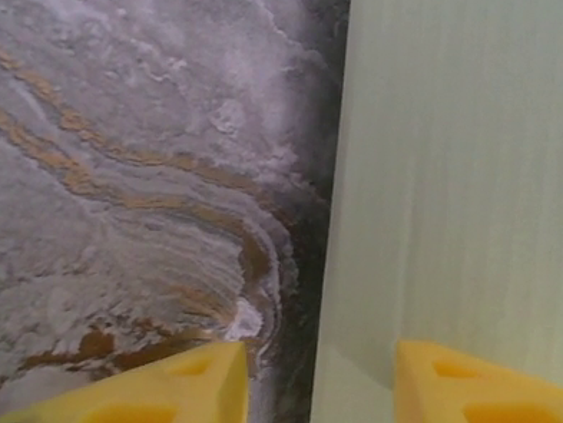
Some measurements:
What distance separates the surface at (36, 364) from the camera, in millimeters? Around 81 mm
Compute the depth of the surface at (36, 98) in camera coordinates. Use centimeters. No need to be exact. Around 7 cm
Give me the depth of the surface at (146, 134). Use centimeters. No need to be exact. Around 9 cm
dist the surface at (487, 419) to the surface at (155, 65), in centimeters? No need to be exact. Around 7 cm
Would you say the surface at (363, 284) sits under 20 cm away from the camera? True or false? True
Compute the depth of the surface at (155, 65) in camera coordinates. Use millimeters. Around 85 mm
